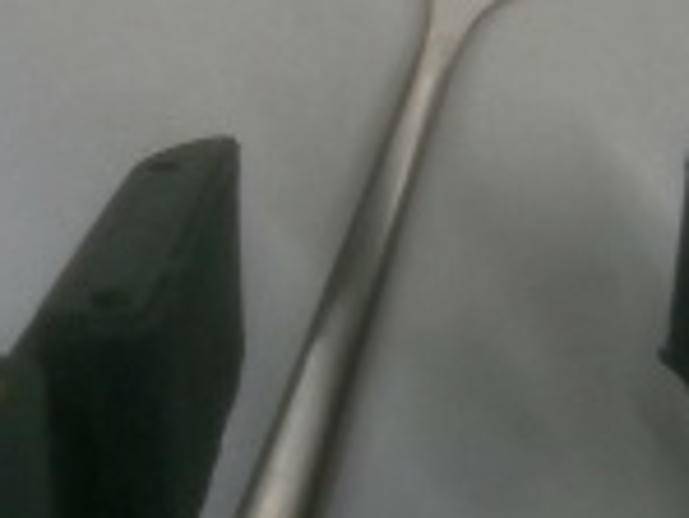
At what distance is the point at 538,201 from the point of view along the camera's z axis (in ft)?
0.407

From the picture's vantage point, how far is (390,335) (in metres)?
0.127

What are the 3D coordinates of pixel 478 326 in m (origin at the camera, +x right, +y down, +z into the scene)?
(0.017, 0.008, 0.126)

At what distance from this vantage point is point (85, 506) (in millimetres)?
73

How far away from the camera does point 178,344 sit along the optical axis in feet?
0.247

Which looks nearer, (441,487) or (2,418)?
(2,418)

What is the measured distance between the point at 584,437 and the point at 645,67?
0.046 meters

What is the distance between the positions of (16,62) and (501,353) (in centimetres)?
7.2

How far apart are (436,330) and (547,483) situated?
0.023 m

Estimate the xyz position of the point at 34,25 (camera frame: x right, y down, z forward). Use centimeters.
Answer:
(-4.0, -3.0, 12.8)

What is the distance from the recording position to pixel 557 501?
5.03 inches

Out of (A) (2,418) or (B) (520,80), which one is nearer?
(A) (2,418)

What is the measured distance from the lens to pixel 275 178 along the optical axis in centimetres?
12.7

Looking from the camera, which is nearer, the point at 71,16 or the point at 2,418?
the point at 2,418

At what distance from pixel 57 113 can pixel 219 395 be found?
55 mm

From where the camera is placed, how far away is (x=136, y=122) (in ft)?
0.421

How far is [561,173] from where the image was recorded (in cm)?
12.3

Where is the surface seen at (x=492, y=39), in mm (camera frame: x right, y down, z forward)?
(18, -27, 122)

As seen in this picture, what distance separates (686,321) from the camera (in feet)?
0.318

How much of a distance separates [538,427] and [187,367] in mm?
62

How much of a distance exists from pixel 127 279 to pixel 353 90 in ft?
0.189
